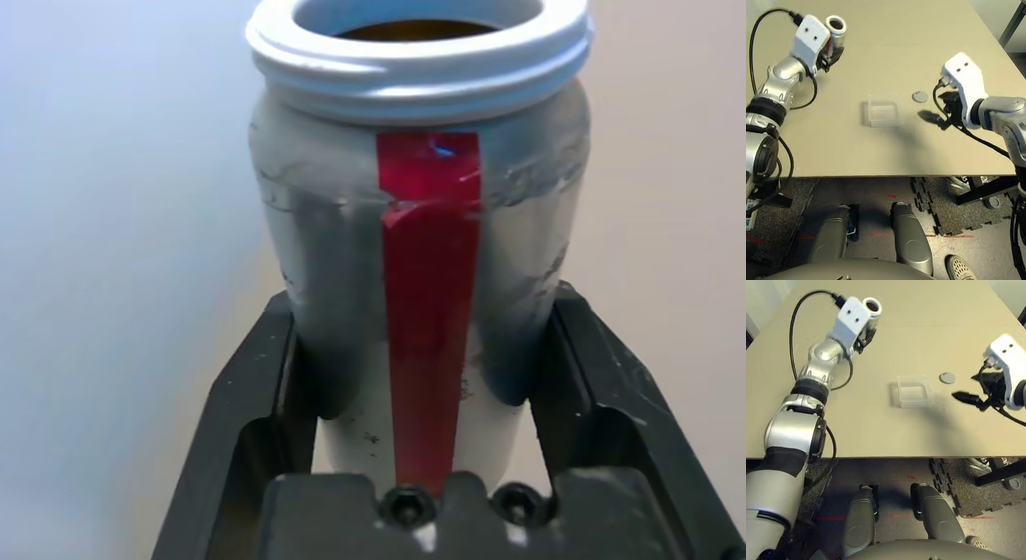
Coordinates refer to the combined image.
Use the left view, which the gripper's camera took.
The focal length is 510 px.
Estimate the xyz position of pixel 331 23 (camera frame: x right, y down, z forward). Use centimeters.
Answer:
(-0.6, -4.0, 7.9)

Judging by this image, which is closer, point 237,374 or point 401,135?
point 401,135

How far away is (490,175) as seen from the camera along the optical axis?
0.061 m

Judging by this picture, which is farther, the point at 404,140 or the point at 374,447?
the point at 374,447

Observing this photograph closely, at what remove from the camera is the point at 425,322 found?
7.4cm

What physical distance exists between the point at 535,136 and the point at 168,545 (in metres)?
0.067

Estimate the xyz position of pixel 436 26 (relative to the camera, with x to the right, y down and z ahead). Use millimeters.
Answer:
(10, -41, 82)

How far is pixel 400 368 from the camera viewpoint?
0.081 metres

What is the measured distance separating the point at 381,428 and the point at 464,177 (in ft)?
0.169

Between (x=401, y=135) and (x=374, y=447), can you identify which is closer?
(x=401, y=135)

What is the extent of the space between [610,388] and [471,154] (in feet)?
0.139

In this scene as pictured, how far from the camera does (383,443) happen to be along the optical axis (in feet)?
0.313

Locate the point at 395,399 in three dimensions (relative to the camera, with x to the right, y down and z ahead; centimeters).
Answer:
(0.4, 2.0, 8.6)

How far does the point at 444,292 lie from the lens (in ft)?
0.230

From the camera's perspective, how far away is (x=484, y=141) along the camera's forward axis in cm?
6.0

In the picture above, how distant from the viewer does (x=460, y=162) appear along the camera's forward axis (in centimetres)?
6.0

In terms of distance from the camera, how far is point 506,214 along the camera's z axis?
0.211 feet

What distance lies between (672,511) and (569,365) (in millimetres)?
26

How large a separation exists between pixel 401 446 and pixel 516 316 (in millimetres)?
34

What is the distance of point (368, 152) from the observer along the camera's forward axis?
0.061 meters

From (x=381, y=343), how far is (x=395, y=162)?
2.9 cm
